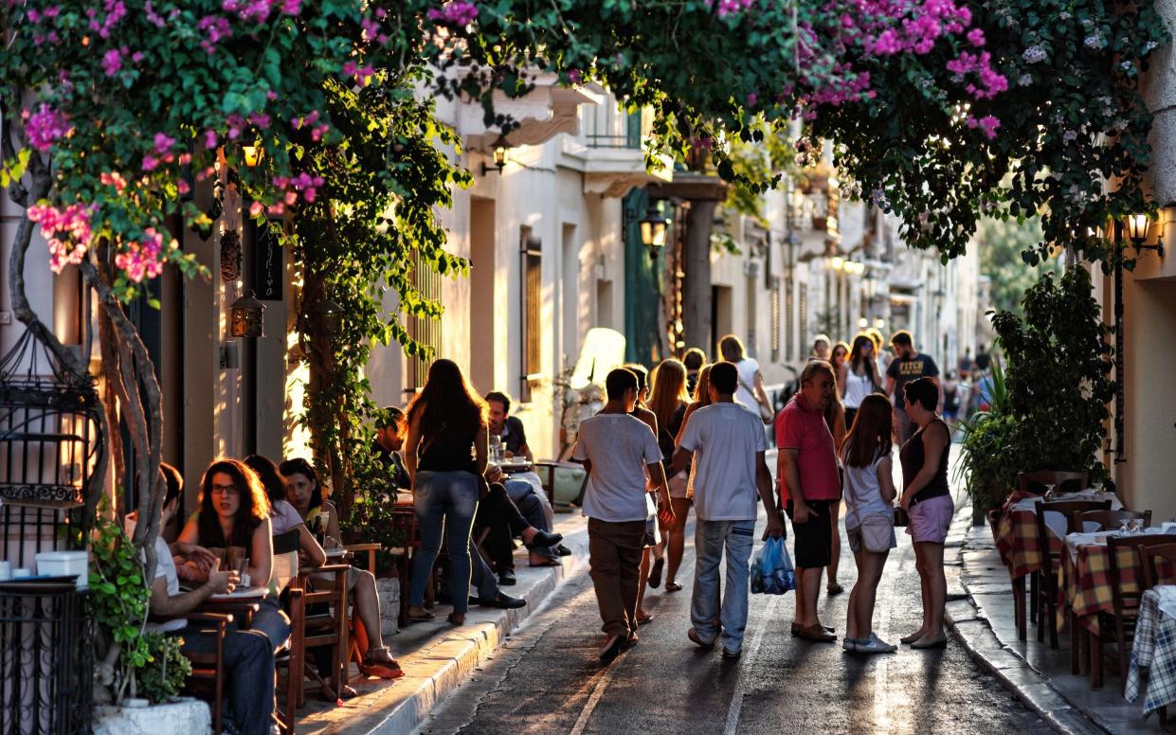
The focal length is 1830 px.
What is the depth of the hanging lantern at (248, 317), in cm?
1204.7
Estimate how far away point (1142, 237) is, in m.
12.289
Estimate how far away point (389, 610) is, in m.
11.672
